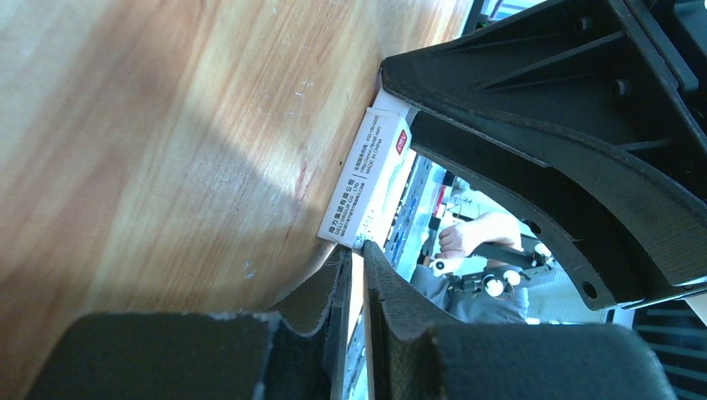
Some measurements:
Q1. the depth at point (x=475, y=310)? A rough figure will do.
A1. Approximately 979 millimeters.

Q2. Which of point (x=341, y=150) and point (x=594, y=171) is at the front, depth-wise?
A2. Point (x=594, y=171).

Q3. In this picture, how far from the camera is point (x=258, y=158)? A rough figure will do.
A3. Approximately 79 millimeters.

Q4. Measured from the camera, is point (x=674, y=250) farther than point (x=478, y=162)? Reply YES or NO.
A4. NO.

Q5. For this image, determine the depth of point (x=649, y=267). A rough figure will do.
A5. Approximately 127 millimeters.

